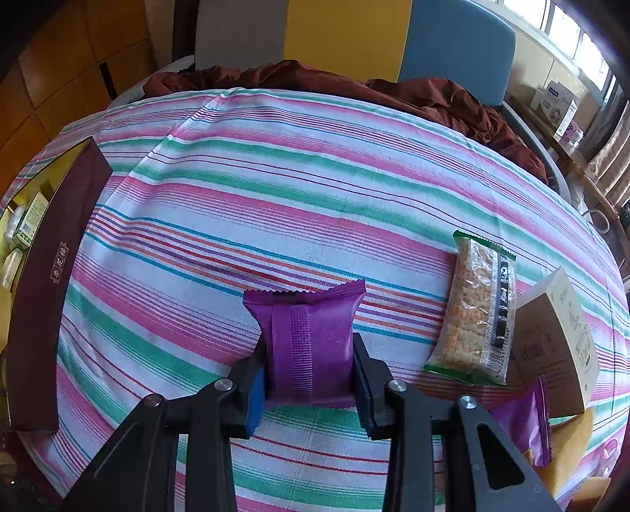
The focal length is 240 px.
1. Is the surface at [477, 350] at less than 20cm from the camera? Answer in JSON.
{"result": true}
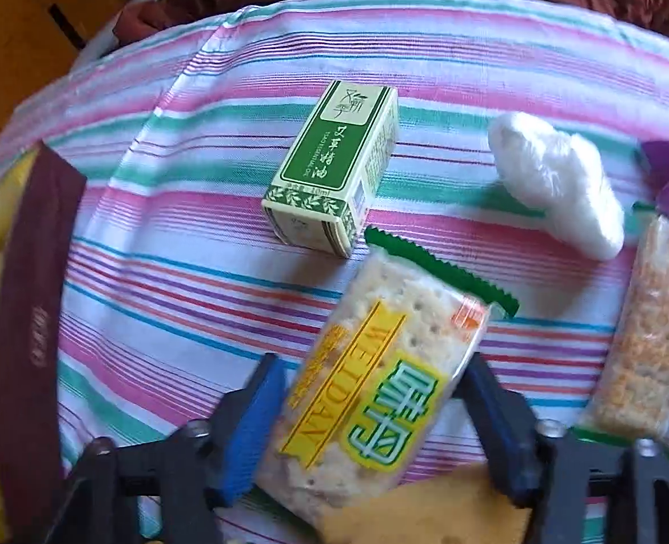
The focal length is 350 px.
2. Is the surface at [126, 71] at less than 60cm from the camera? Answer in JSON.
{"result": true}
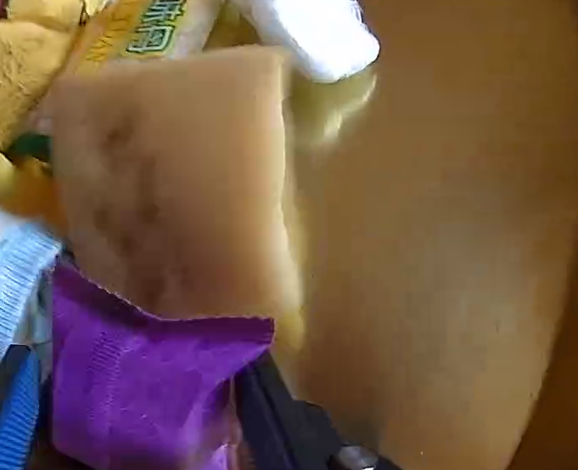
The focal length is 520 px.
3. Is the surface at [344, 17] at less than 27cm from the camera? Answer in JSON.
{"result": true}
